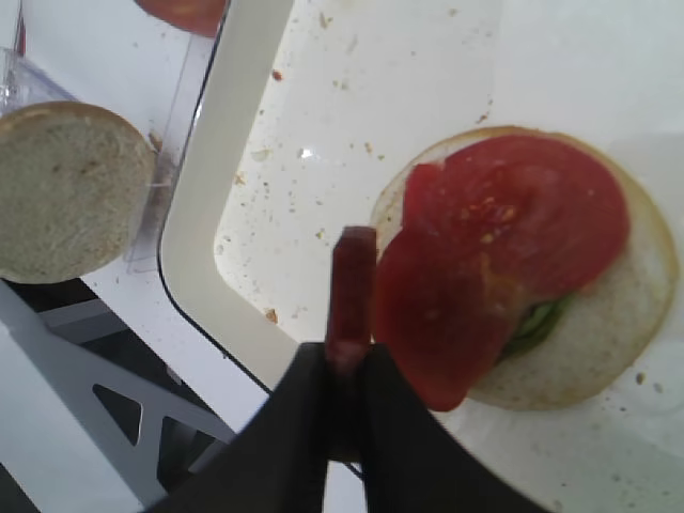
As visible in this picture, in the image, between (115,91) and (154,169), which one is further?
(115,91)

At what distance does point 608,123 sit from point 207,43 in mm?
168

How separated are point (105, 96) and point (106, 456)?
250mm

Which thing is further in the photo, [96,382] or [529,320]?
[96,382]

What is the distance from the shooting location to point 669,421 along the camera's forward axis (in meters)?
0.155

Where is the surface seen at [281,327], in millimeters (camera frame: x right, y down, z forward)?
(-28, 39, 231)

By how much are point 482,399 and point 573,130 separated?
8.9 cm

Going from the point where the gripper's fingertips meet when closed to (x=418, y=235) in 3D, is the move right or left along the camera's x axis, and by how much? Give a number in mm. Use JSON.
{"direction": "right", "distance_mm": 23}

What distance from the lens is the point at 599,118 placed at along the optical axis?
154mm

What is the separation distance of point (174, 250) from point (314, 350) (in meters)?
0.141

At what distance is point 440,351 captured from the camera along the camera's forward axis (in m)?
0.162

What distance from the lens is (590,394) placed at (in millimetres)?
155

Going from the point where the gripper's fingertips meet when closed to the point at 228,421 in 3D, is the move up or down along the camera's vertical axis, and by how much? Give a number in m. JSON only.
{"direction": "down", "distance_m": 0.058}

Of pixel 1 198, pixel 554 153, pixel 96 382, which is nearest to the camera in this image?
pixel 554 153

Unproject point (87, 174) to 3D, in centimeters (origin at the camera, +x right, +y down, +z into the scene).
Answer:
(-11.1, -2.8, 22.5)

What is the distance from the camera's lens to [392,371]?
0.337ft

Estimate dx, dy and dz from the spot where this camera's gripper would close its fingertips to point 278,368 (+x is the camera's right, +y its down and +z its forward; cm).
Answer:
(-2.7, 2.0, 9.7)

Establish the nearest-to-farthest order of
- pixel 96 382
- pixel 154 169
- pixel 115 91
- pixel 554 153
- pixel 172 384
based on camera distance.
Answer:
pixel 554 153 → pixel 154 169 → pixel 115 91 → pixel 96 382 → pixel 172 384

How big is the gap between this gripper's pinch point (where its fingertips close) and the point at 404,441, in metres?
0.043

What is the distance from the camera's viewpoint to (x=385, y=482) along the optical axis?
0.070 meters

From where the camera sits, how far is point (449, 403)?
162 millimetres

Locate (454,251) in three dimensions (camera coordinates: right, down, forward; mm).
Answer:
(33, 3, 157)

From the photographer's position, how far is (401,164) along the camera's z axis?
0.190 metres

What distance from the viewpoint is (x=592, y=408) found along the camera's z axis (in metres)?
0.166

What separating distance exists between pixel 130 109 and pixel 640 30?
0.226m

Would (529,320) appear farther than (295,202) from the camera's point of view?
No

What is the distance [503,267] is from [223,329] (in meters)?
0.127
